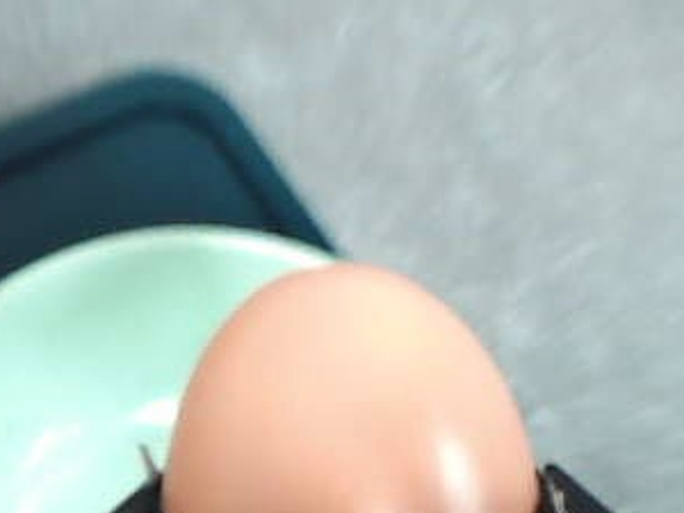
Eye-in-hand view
Is the spot at pixel (121, 384) nearer to the camera than the spot at pixel (591, 338), or the other way round?
spot at pixel (121, 384)
Depth of the spot at pixel (64, 188) minus depth of the spot at pixel (235, 498) (centimetres)? Roughly is fine.
19
Check whether the distance from the camera to the spot at pixel (589, 126) is below 80 cm.
Yes
